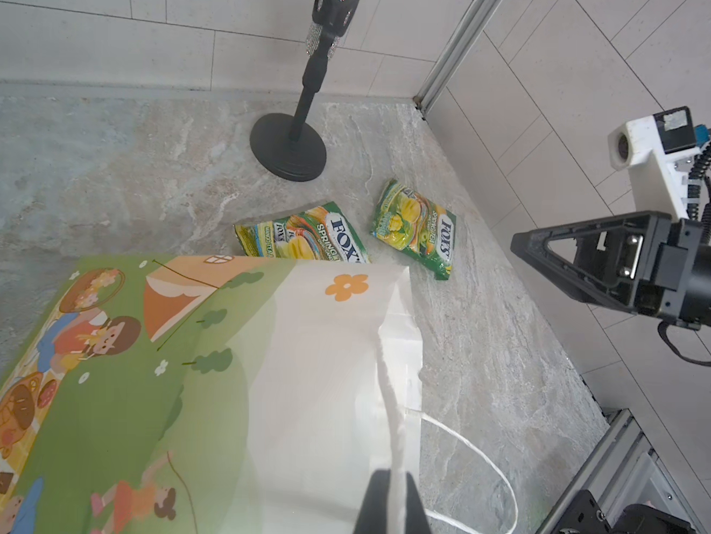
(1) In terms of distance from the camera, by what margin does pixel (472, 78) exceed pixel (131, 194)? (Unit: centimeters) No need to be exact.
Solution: roughly 29 cm
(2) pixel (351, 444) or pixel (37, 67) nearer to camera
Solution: pixel (351, 444)
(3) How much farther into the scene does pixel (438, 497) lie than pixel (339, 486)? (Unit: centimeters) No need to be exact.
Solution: roughly 29 cm
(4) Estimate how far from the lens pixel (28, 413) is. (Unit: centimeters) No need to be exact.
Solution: roughly 23 cm
